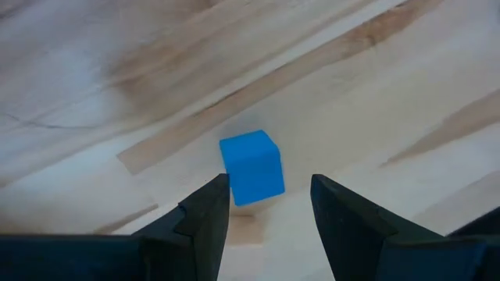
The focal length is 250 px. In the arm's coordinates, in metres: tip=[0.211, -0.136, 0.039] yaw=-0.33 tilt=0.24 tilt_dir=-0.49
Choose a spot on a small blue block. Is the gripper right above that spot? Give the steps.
Small blue block: at (251, 151)
Where the gripper would land: (254, 152)
Error right in the image ≈ -0.002 m
Error up in the image ≈ 0.000 m
Image right, in the arm's axes = (cos(yaw), sin(yaw)) = (cos(-0.33), sin(-0.33)) = (0.946, -0.324)
Image up, in the arm's axes = (-sin(yaw), cos(yaw)) = (0.324, 0.946)
Move = error right · image right + error up · image up = -0.002 · (0.946, -0.324) + 0.000 · (0.324, 0.946) = (-0.002, 0.001) m
Target = tip + move = (0.211, -0.136) + (-0.002, 0.001) = (0.209, -0.135) m
Length of the move = √((-0.002)² + 0.001²) = 0.002 m
Lined up (within 0.02 m)? 0.002 < 0.02, so yes
